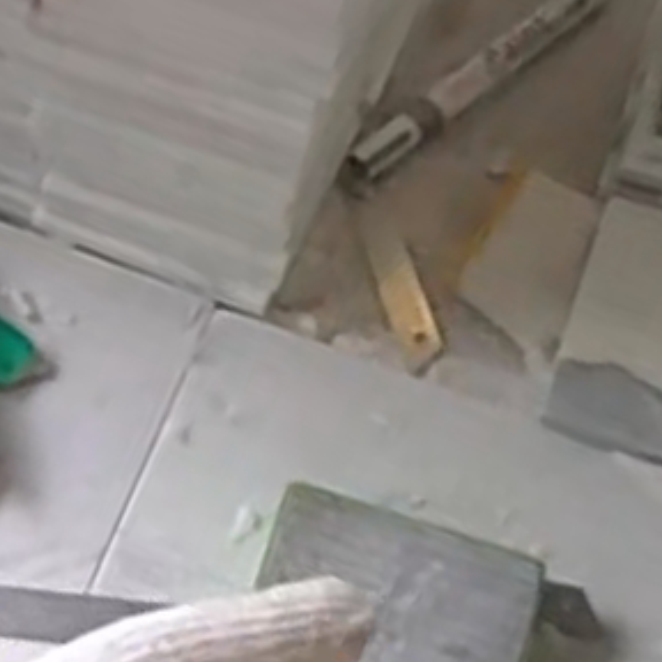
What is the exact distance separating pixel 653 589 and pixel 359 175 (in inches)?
8.06

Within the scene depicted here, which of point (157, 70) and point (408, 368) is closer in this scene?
point (157, 70)

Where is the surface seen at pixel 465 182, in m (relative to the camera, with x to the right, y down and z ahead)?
(0.056, -0.063, 0.694)

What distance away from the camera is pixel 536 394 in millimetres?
644

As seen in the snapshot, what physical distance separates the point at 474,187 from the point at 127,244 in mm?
152

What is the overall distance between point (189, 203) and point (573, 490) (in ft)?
0.582

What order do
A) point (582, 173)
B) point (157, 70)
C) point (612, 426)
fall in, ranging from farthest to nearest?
point (582, 173) → point (612, 426) → point (157, 70)

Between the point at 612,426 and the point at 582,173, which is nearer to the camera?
the point at 612,426

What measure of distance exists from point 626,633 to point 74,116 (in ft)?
0.897

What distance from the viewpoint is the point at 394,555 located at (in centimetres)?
56.7

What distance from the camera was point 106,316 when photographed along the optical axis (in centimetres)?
63.7

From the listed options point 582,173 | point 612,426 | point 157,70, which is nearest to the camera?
point 157,70

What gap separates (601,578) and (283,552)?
0.119m

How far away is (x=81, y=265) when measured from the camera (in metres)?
0.648

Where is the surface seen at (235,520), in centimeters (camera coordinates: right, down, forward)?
(-3.5, 7.0, 60.4)

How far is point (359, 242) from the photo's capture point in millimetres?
673

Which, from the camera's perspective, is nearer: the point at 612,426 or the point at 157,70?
the point at 157,70

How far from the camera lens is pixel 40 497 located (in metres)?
0.601

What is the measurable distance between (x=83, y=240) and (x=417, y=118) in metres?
0.152

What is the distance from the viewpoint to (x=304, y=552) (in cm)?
56.8

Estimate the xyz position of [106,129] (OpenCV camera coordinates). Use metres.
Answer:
(-0.082, -0.074, 0.591)

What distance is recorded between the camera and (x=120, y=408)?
2.029 ft

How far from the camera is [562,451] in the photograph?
61.8 cm
